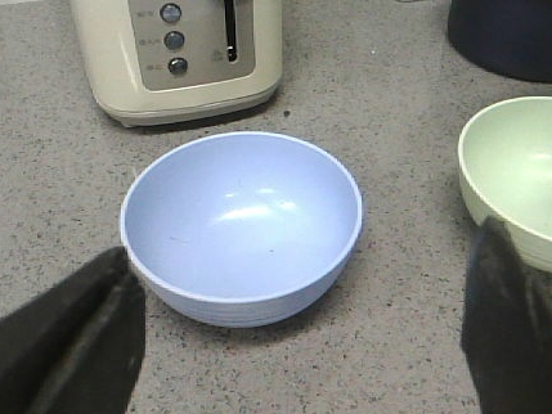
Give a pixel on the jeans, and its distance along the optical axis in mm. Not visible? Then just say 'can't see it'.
can't see it

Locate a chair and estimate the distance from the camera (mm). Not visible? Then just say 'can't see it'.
can't see it

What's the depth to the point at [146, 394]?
roughly 338 mm

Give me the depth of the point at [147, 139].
roughly 489 mm

